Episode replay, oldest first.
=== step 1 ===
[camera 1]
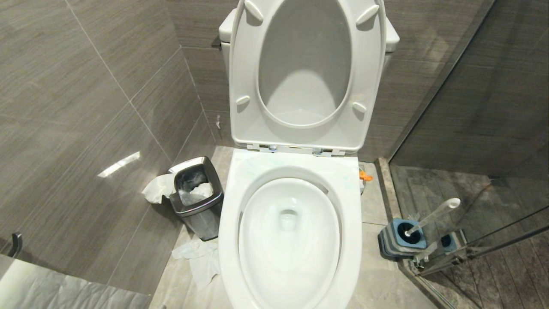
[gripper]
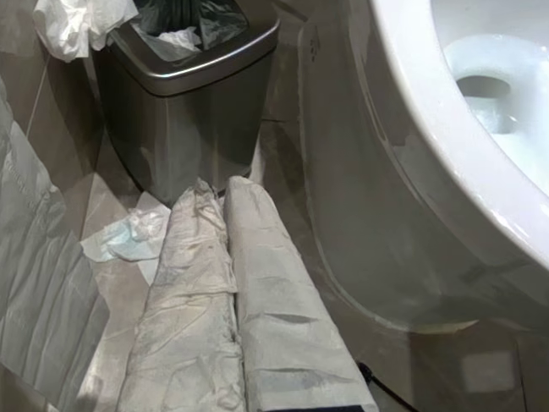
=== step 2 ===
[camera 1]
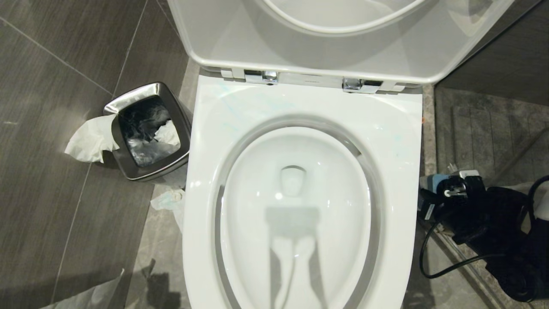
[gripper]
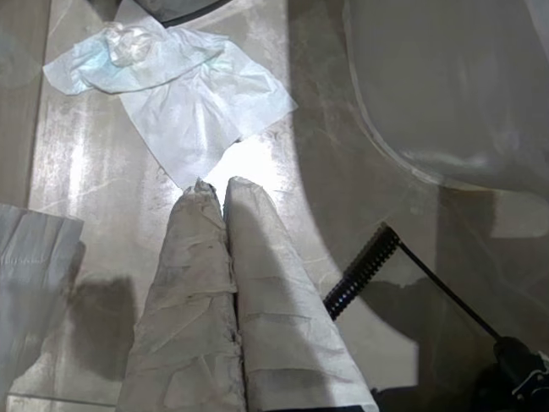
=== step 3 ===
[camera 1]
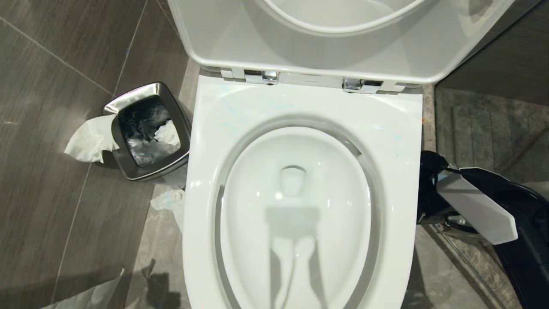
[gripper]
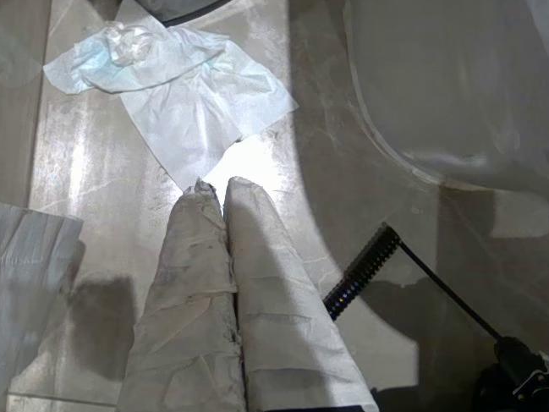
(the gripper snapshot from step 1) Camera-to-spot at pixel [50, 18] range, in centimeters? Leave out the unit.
53.1

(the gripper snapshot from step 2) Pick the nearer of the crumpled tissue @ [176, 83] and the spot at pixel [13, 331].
spot at pixel [13, 331]

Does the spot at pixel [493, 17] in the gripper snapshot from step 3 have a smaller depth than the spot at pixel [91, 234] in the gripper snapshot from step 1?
yep

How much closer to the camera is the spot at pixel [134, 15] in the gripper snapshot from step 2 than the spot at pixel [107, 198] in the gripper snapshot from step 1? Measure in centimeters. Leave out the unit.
23.1

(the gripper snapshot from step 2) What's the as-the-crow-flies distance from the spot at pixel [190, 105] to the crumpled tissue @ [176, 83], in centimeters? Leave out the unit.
3.0

